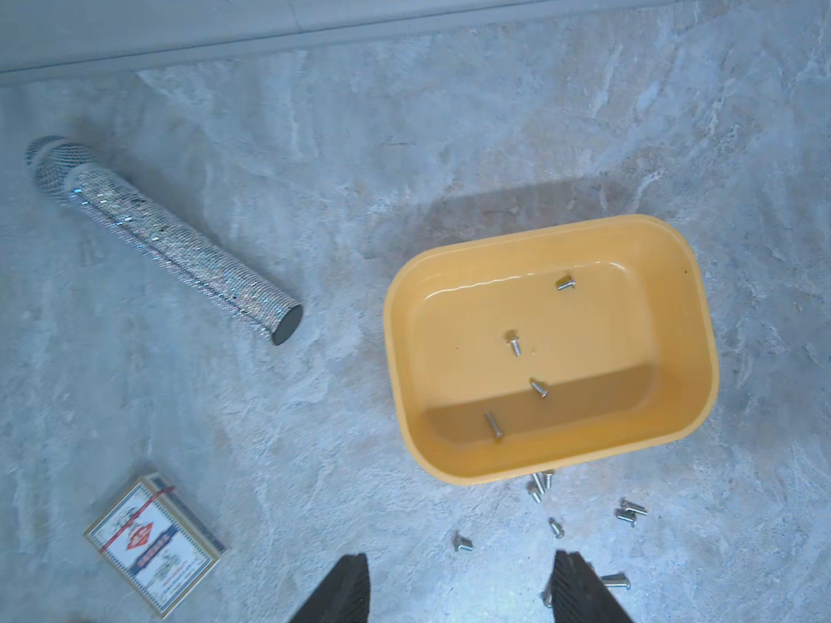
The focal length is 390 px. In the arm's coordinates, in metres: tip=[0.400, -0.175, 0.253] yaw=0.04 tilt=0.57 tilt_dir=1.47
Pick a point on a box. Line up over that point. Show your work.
Box: pixel (151, 537)
Spot straight below the gripper: (444, 435)
Offset right in the image ≈ -0.222 m
Offset up in the image ≈ -0.066 m
Image right, in the arm's axes = (cos(yaw), sin(yaw)) = (cos(0.04), sin(0.04)) = (0.999, 0.040)
Image up, in the arm's axes = (-sin(yaw), cos(yaw)) = (-0.040, 0.999)
Move = offset right · image right + offset up · image up = -0.222 · (0.999, 0.040) + (-0.066) · (-0.040, 0.999) = (-0.219, -0.075) m
New position = tip + move = (0.400, -0.175) + (-0.219, -0.075) = (0.181, -0.250) m
Length of the move = √((-0.219)² + (-0.075)²) = 0.231 m
Already lined up (within 0.02 m)? 0.231 ≥ 0.02, so no
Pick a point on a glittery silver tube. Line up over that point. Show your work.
Glittery silver tube: pixel (71, 175)
Spot straight below the gripper: (444, 435)
Offset right in the image ≈ -0.274 m
Offset up in the image ≈ 0.187 m
Image right, in the arm's axes = (cos(yaw), sin(yaw)) = (cos(0.04), sin(0.04)) = (0.999, 0.040)
Image up, in the arm's axes = (-sin(yaw), cos(yaw)) = (-0.040, 0.999)
Move = offset right · image right + offset up · image up = -0.274 · (0.999, 0.040) + 0.187 · (-0.040, 0.999) = (-0.281, 0.176) m
New position = tip + move = (0.400, -0.175) + (-0.281, 0.176) = (0.119, 0.001) m
Length of the move = √((-0.281)² + 0.176²) = 0.332 m
Already lined up (within 0.02 m)? 0.332 ≥ 0.02, so no
